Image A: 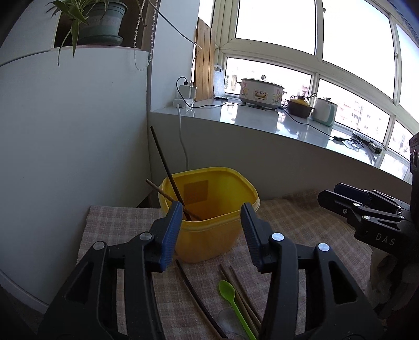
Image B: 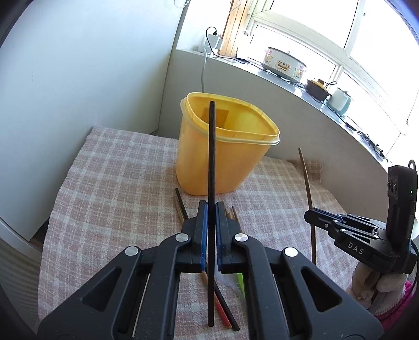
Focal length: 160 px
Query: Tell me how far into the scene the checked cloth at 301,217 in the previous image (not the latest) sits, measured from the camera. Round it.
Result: 0.38 m
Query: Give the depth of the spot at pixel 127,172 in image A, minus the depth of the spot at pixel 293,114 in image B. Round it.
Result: 0.07 m
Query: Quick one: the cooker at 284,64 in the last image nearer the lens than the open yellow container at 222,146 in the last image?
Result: no
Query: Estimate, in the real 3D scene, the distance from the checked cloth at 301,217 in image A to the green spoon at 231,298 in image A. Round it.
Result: 0.29 m
